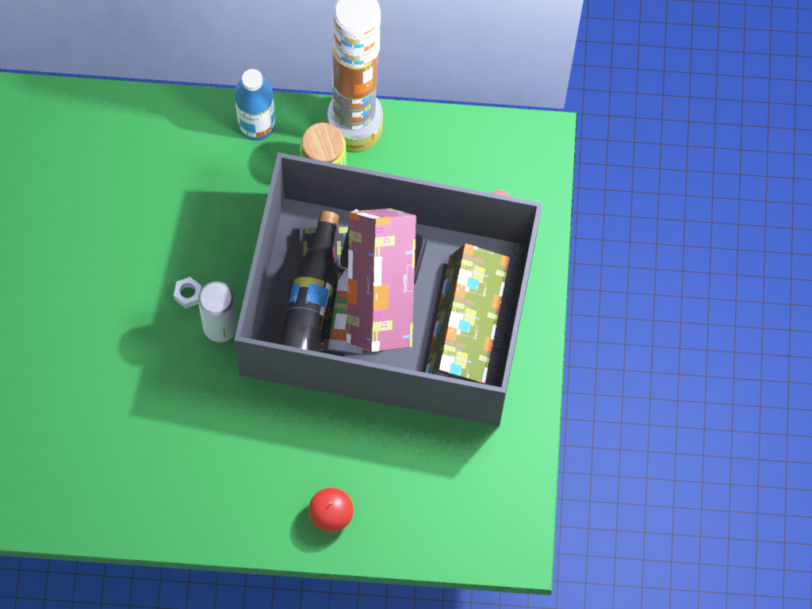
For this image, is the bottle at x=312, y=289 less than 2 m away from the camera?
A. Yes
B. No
B.
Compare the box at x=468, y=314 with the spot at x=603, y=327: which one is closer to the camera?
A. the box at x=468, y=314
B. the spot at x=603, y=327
A.
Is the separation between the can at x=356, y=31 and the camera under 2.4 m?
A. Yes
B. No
B.
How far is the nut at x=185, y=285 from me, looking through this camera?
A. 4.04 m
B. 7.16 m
A.
